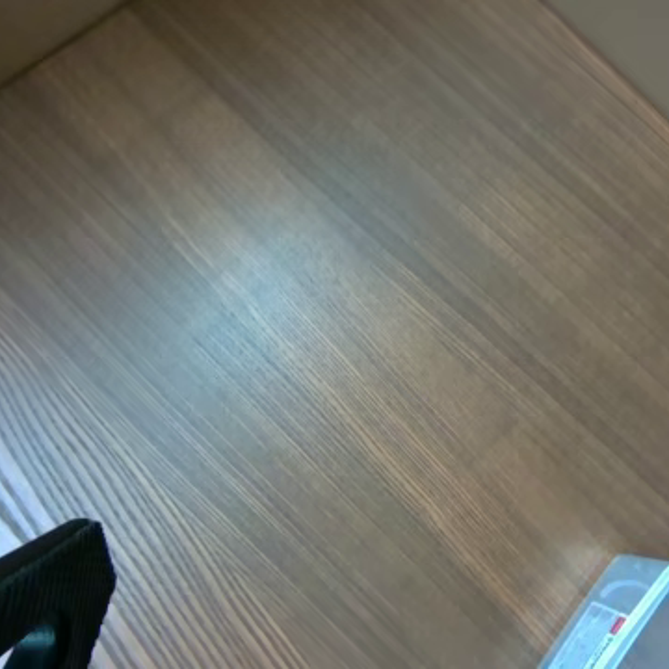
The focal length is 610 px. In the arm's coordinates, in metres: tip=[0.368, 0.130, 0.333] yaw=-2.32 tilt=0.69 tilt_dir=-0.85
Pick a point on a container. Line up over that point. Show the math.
Container: at (625, 630)
Spot straight below the gripper: (358, 492)
Offset right in the picture ≈ 0.152 m
Offset up in the picture ≈ -0.074 m
Picture right, in the arm's axes = (cos(yaw), sin(yaw)) = (cos(-2.32), sin(-2.32)) = (-0.681, -0.732)
Picture up, in the arm's axes = (-sin(yaw), cos(yaw)) = (0.732, -0.681)
Move = offset right × picture right + offset up × picture up = 0.152 × (-0.681, -0.732) + (-0.074) × (0.732, -0.681) = (-0.158, -0.061) m
New position = tip + move = (0.368, 0.130) + (-0.158, -0.061) = (0.210, 0.069) m
Distance to move = √((-0.158)² + (-0.061)²) = 0.169 m
Lined up before the move (within 0.02 m)? 0.169 ≥ 0.02, so no
